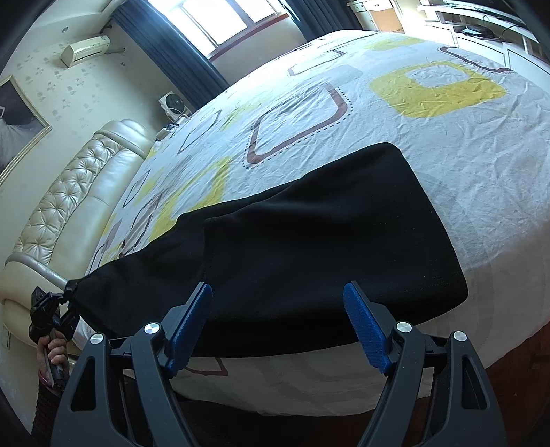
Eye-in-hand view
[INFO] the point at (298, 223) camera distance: 17 centimetres.
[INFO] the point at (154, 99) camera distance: 206 centimetres.
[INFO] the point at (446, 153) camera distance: 16 centimetres.
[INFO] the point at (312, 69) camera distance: 54 centimetres.
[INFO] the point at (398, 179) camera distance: 14 centimetres.
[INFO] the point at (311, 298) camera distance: 14 centimetres.
